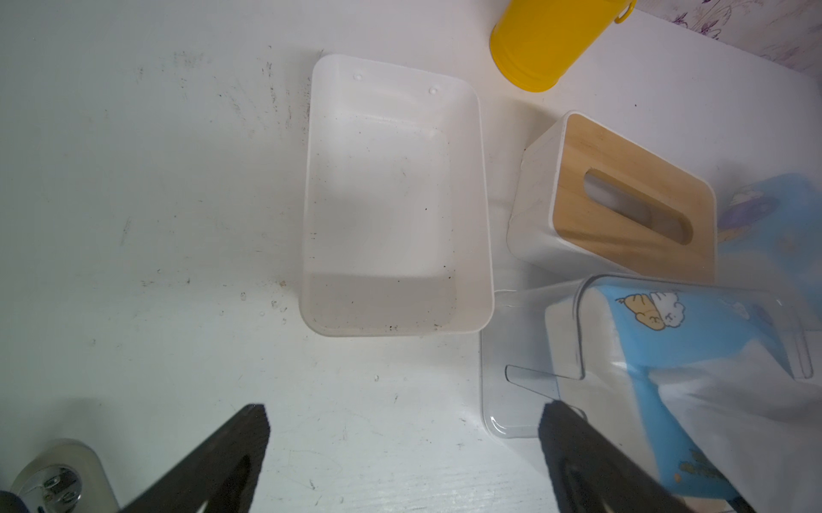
From the viewpoint of this photo, the empty white box near (480, 199) is 0.214m away.
The photo places the lidded box near (533, 213) at a depth of 0.243m.
You point straight at the empty white box near (480, 199) after moving 0.056m right and 0.024m up.
In this image, the lidded box near (533, 213) sits on the gripper's right.
